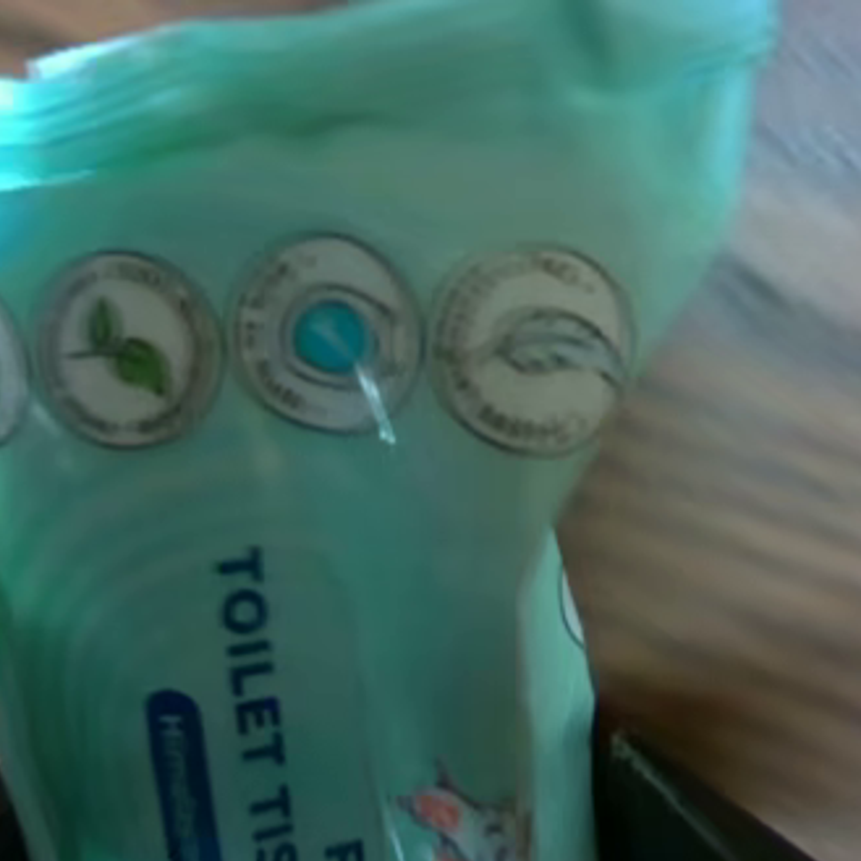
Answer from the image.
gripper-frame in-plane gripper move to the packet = 0.009 m to the left / 0.055 m up
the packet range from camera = 0.072 m
